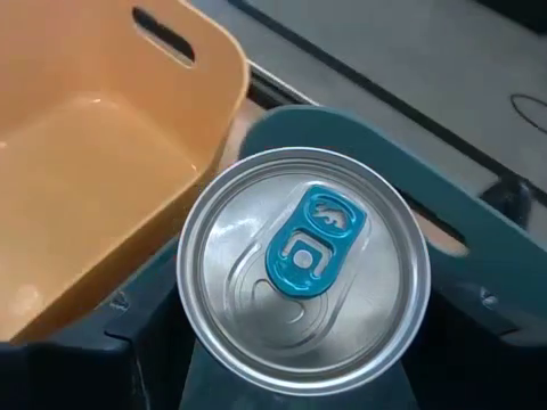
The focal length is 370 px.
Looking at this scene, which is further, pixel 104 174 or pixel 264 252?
pixel 104 174

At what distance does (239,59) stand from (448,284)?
0.550ft

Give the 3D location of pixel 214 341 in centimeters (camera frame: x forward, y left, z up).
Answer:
(7.4, 1.2, -2.8)

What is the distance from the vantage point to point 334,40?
172.6cm

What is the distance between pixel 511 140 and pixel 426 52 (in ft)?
1.862

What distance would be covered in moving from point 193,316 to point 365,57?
1.820 meters

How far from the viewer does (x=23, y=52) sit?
0.253 meters

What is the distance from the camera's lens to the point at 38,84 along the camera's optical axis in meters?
0.275

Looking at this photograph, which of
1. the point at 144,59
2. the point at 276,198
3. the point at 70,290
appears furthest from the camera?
the point at 144,59

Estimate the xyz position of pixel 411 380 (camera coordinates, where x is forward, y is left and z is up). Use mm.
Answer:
(86, -32, -41)

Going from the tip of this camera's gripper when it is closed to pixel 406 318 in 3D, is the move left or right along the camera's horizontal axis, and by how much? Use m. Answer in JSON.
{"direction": "right", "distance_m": 0.019}

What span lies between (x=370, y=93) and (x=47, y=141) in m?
1.488

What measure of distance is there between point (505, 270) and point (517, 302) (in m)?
0.017

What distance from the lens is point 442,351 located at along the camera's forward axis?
0.242ft

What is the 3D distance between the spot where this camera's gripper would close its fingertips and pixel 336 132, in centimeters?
10.9

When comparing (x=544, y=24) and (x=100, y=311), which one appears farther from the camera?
(x=544, y=24)

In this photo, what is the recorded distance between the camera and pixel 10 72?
0.255 m

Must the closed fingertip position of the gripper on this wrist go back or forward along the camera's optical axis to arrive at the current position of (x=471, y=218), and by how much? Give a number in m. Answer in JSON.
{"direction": "forward", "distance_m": 0.076}

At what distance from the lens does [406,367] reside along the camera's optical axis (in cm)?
8.8

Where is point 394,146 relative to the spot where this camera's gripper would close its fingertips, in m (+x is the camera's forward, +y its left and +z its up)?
(0.082, -0.054, 0.048)

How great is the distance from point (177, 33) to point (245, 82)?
7.6cm

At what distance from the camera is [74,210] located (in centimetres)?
26.6

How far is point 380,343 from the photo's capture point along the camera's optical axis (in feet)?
0.249

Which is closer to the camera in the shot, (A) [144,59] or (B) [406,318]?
(B) [406,318]

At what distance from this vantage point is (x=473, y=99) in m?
1.671

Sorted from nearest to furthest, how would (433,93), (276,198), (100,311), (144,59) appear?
(100,311)
(276,198)
(144,59)
(433,93)

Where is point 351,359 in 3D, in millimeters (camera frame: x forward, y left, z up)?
(75, -16, -31)
